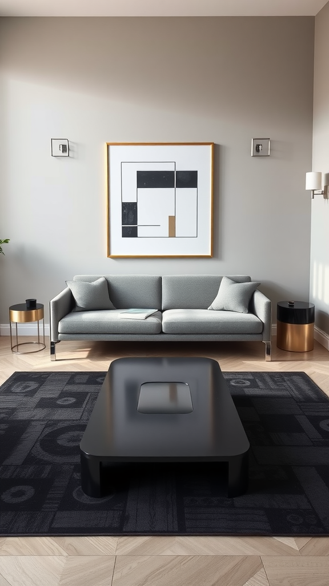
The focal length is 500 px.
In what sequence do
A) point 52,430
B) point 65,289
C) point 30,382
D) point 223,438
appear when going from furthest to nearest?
point 65,289, point 30,382, point 52,430, point 223,438

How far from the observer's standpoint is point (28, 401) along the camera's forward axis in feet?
11.8

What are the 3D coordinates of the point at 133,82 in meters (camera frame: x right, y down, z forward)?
(-0.32, -2.13, 5.10)

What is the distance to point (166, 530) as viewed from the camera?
2.13 meters

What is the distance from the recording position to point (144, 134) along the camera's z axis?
5160mm

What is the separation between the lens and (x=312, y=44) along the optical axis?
16.6ft

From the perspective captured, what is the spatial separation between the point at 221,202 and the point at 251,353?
1.60 meters

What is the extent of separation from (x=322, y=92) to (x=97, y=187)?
2407mm

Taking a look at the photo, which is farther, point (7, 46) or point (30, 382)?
point (7, 46)

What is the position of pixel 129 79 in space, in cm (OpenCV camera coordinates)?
(-36, -216, 510)

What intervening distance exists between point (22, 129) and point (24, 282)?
1590 mm

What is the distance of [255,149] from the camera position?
5156 mm

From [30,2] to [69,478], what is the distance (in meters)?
4.30

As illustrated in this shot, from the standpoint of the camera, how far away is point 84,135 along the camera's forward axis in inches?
204

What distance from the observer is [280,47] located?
16.6 ft

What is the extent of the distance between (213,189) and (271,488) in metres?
3.42

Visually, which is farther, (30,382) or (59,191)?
(59,191)

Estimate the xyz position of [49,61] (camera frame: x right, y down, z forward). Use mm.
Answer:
(-1163, -2334, 5078)

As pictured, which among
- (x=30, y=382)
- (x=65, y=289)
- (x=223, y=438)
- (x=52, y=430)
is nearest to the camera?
(x=223, y=438)

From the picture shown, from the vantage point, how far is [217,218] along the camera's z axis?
17.3 ft

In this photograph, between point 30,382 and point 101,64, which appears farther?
point 101,64

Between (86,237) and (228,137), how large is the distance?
1.81 m

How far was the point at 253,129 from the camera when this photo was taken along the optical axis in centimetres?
515
